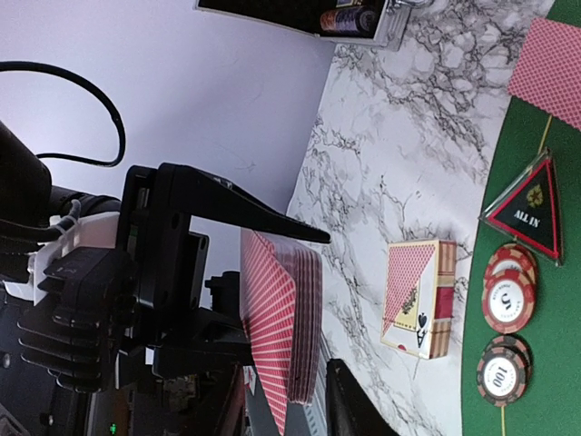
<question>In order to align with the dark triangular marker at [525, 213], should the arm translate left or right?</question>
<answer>Right</answer>
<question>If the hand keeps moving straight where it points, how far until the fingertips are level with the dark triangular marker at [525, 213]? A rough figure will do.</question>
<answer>Around 3 inches</answer>
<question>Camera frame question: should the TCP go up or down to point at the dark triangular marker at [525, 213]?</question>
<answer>Up</answer>
